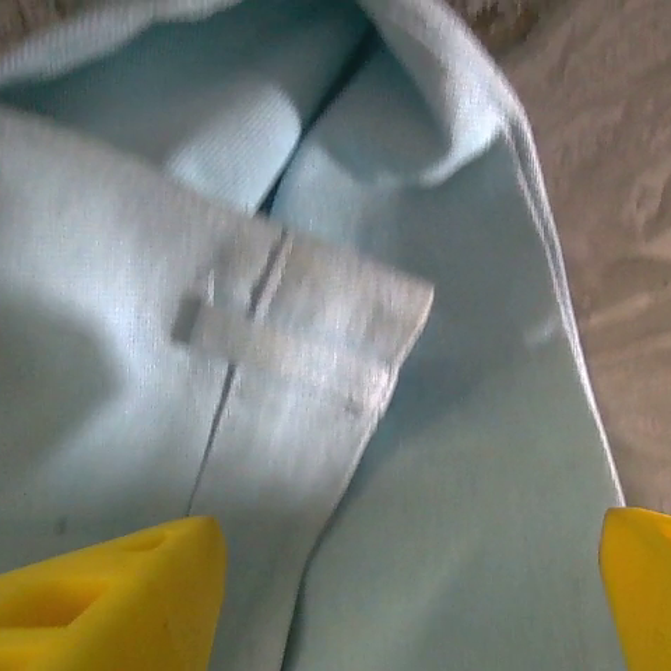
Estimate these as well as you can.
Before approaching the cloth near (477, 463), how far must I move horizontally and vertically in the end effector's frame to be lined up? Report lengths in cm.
right 2.0 cm, down 3.0 cm
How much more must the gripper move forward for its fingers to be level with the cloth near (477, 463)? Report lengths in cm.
5.9 cm
